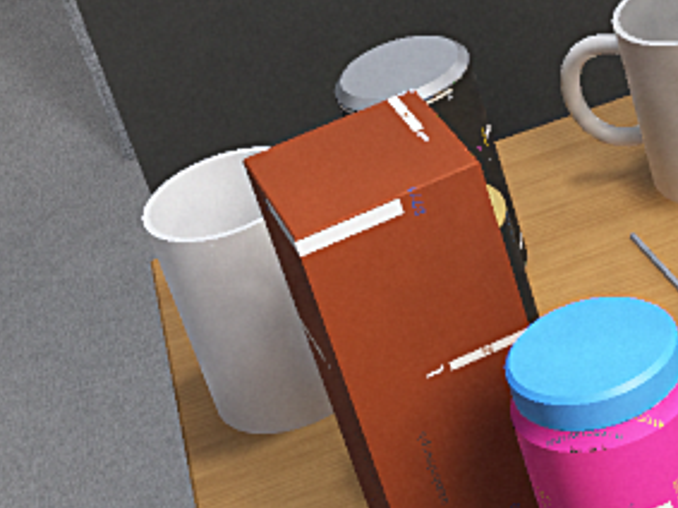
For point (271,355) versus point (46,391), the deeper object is point (46,391).
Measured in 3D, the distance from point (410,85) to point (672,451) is 0.327 m.
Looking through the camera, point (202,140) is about 1.528 m away.
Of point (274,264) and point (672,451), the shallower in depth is point (672,451).
